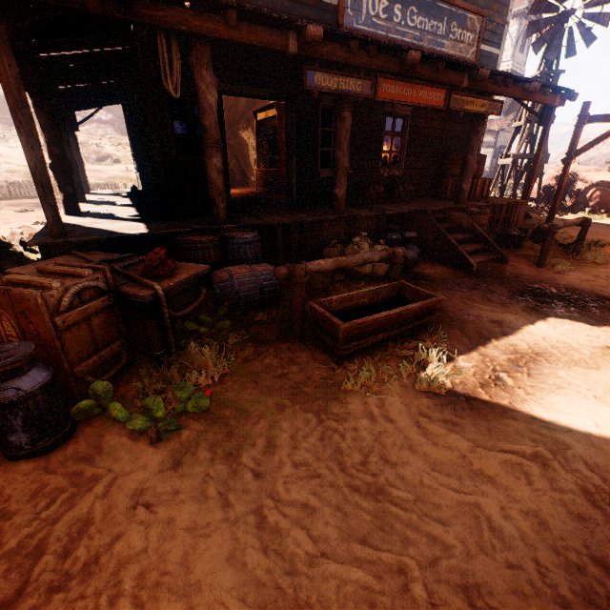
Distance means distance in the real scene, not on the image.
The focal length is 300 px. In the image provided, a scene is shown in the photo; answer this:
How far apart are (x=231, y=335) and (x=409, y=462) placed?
7.79ft

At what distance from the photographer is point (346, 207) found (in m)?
7.34

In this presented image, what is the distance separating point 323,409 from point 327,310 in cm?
127

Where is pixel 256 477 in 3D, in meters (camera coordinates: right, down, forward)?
(-0.33, 1.18, 2.09)

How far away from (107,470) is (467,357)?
3.46 metres

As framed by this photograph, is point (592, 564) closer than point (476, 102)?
Yes

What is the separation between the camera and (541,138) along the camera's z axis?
28.9ft

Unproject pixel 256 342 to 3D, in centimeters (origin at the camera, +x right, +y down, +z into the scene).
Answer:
(-58, 45, 365)

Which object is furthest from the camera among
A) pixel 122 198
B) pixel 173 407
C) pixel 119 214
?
pixel 122 198

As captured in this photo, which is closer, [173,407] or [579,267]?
[173,407]

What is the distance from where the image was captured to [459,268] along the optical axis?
624 centimetres

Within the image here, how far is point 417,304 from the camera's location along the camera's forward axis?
3.46m

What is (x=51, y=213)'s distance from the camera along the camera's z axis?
158 inches

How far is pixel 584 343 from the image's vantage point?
3.71 meters

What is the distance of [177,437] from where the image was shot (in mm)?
2377

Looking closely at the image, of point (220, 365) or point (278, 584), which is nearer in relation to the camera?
point (278, 584)

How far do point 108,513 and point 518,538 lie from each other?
242 centimetres

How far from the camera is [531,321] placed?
421 centimetres

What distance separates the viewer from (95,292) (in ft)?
8.82

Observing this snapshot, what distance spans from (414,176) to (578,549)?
369 inches

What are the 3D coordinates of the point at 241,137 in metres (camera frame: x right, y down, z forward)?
(-2.85, -7.53, 13.73)

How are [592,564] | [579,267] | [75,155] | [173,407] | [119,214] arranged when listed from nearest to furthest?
1. [592,564]
2. [173,407]
3. [119,214]
4. [579,267]
5. [75,155]

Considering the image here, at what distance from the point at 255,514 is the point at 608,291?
6.63 m
